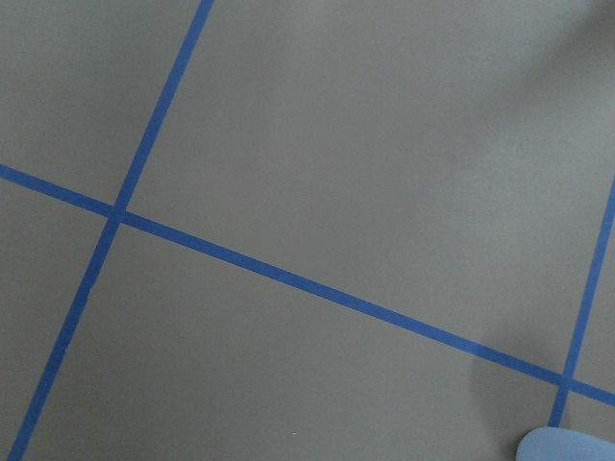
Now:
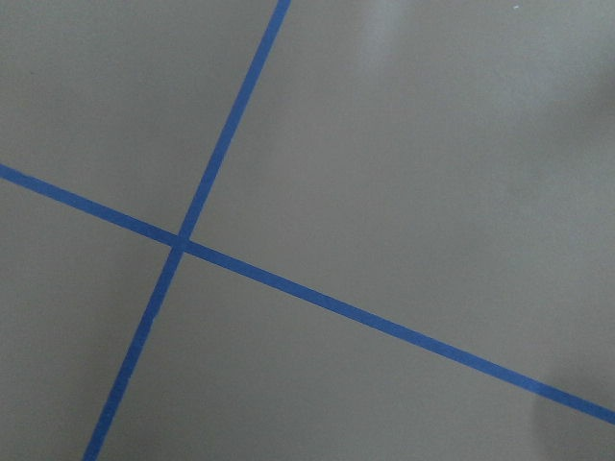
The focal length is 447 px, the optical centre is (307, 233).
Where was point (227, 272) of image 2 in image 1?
[164, 241]
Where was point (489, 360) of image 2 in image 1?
[427, 323]
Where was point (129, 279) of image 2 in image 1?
[65, 249]
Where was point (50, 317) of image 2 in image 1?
out of view
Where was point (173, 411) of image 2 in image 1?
[112, 380]
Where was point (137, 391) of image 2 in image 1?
[75, 361]
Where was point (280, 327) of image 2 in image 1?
[218, 295]
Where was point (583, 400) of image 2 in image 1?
[520, 360]
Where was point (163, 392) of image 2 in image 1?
[102, 361]
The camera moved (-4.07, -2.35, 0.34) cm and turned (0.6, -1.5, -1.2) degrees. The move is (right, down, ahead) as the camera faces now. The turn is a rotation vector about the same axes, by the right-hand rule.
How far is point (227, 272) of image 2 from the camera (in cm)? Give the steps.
In image 1: (164, 241)
Lens distortion: small
With the camera's turn undone = (164, 241) rotated by (-0.6, 1.5, 1.2) degrees = (177, 243)
Parallax in x = 177 - 227 = -50 px
Pixels from centre = 177 - 307 = -130 px
Depth = (focal length * move right - pixels from centre * move ahead) / parallax = (447 * (-4.07) - (-130) * 0.34) / (-50) = (-1819.29 - (-44.2)) / (-50) = -1775.09 / (-50) = 35.5 cm
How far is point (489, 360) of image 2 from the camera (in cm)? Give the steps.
In image 1: (427, 323)
Lens distortion: small
With the camera's turn undone = (427, 323) rotated by (-0.6, 1.5, 1.2) degrees = (438, 331)
Parallax in x = 438 - 489 = -51 px
Pixels from centre = 438 - 307 = 131 px
Depth = (focal length * move right - pixels from centre * move ahead) / parallax = (447 * (-4.07) - 131 * 0.34) / (-51) = (-1819.29 - 44.54) / (-51) = -1863.83 / (-51) = 36.5 cm
